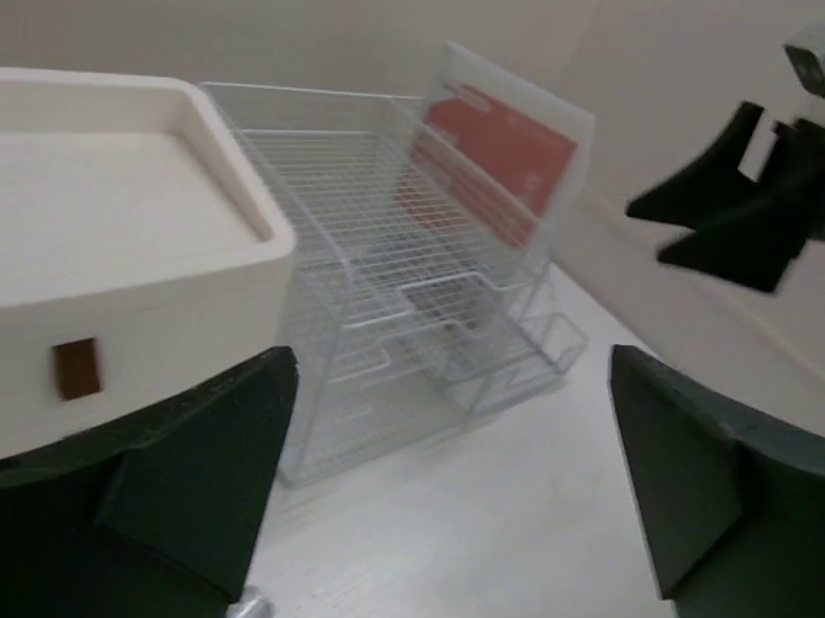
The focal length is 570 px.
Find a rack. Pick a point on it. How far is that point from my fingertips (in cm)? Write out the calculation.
Where the fingertips would meet: at (448, 357), depth ≈ 14.9 cm
Rack: at (419, 327), depth ≈ 73.3 cm
Forward = object depth − fingertip depth = 73.3 − 14.9 = 58.4 cm
Right of the fingertips ≈ -6.0 cm
Down from the fingertips ≈ 2.4 cm
Distance = √(forward² + right² + down²) = √(58.4² + (-6.0)² + 2.4²) = 58.8 cm
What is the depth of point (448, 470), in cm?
59.3
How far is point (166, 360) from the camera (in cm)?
34.7
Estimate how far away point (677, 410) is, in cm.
9.8
